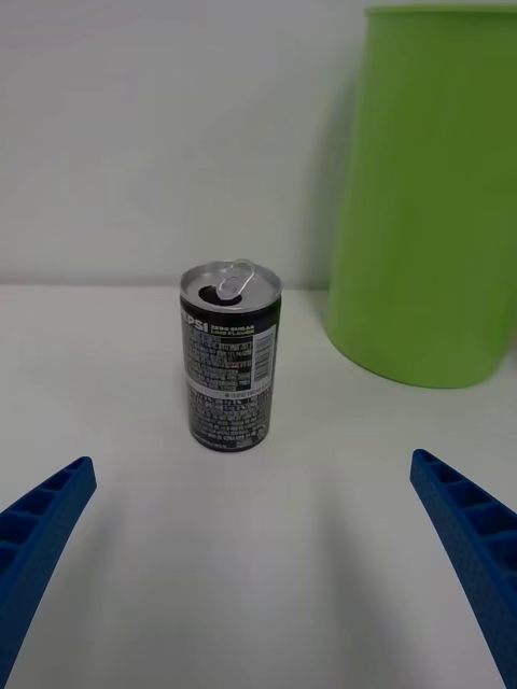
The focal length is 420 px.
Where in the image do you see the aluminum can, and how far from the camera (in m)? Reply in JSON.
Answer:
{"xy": [228, 354], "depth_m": 0.211}

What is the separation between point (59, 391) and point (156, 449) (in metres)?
0.094

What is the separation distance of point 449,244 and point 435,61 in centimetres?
9.6

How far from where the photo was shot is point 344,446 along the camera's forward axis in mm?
267

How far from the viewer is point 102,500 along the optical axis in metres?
0.225

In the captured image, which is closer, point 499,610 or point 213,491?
point 499,610

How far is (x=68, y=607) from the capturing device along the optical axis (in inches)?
7.06

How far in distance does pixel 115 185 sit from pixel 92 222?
43 millimetres

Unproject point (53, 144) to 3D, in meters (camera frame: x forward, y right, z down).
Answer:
(0.357, -0.173, -0.172)

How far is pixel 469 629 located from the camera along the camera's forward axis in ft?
0.591

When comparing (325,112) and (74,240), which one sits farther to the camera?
(74,240)

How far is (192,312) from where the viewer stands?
0.673 feet

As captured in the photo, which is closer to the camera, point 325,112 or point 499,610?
point 499,610

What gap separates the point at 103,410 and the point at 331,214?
0.863ft

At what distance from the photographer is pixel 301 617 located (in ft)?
0.594

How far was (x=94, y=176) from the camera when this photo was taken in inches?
14.63

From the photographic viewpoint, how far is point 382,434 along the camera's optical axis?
0.907 feet

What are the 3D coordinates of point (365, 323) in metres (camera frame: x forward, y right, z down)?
(0.315, 0.081, -0.017)
